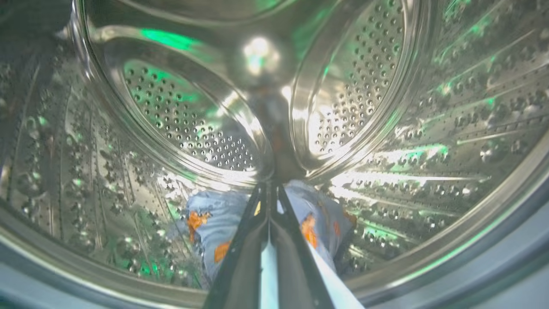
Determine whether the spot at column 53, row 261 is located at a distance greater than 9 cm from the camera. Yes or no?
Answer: Yes
